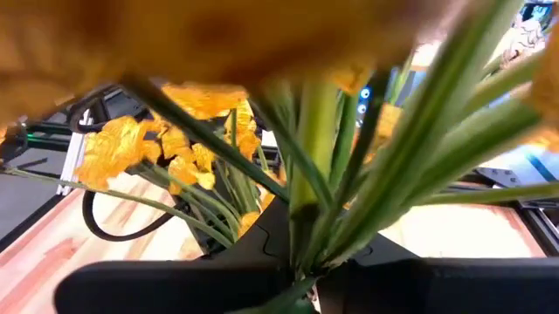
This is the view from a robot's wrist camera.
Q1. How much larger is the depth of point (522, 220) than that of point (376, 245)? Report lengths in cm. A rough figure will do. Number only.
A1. 35

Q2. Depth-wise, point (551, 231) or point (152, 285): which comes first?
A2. point (152, 285)

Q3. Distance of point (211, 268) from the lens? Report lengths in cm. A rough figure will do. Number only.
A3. 4

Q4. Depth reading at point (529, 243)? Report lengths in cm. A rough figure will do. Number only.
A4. 38

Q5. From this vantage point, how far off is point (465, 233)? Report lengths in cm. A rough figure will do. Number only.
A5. 39

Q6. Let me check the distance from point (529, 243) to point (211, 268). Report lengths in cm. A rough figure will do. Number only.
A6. 50

